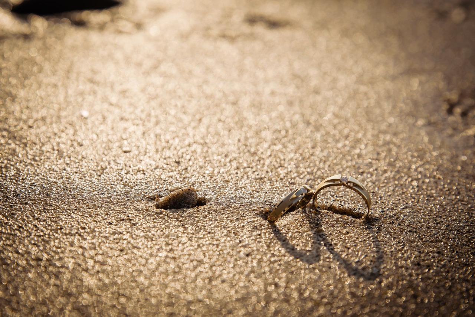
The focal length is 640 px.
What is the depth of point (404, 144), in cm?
29.7
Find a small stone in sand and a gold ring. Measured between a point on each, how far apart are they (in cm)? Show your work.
Small stone in sand: pixel (178, 199), depth: about 24.7 cm
Gold ring: pixel (347, 184), depth: about 23.7 cm
Gap in the image plane: about 6.4 cm
Depth gap = 24.7 - 23.7 = 1.0 cm
Distance = sqrt(gap in the image plane^2 + depth gap^2) = sqrt(6.4^2 + 1.0^2) = 6.5 cm
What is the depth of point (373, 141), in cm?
29.7
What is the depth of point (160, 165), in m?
0.27
